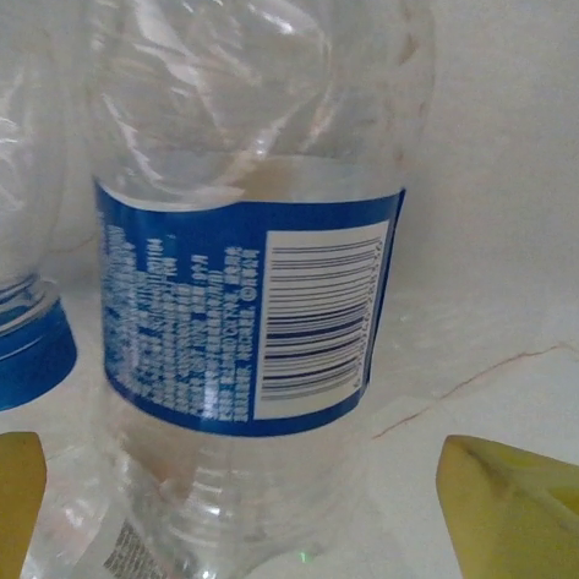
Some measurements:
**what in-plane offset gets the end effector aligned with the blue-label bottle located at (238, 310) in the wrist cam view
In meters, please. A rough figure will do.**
left 0.00 m, up 0.04 m

